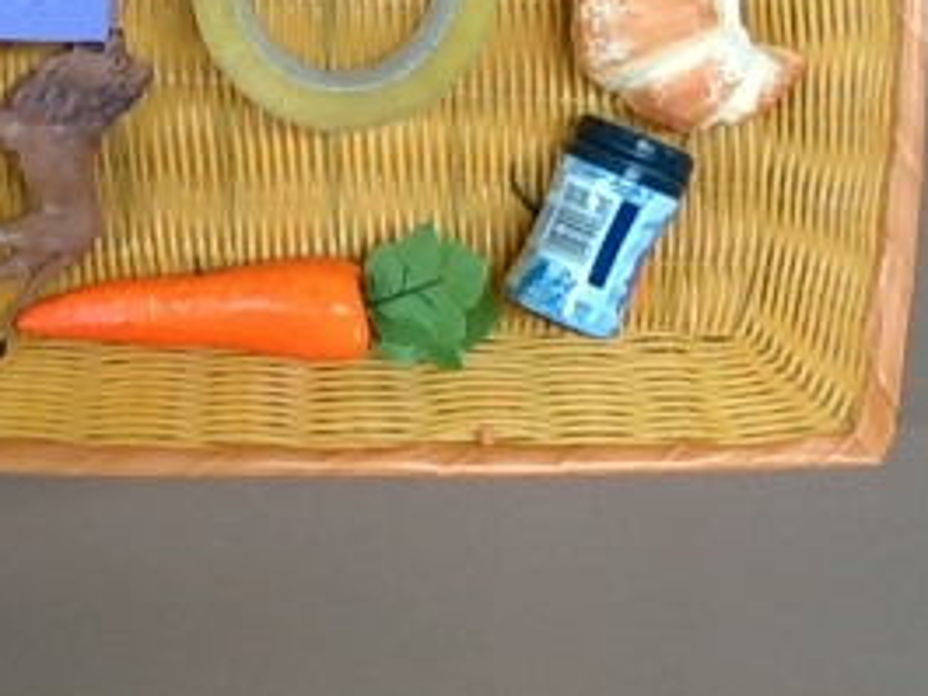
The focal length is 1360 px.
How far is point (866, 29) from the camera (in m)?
0.493
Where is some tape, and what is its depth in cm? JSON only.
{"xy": [334, 99], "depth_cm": 49.6}
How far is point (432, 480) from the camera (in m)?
0.579
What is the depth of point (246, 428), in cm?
52.1
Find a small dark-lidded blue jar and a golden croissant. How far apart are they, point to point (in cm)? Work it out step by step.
Small dark-lidded blue jar: pixel (625, 180), depth ~ 50.4 cm
Golden croissant: pixel (663, 40), depth ~ 49.0 cm
Gap in the image plane ~ 5.1 cm
Depth gap = 50.4 - 49.0 = 1.4 cm
Distance = sqrt(gap in the image plane**2 + depth gap**2) = sqrt(5.1**2 + 1.4**2) = 5.3 cm
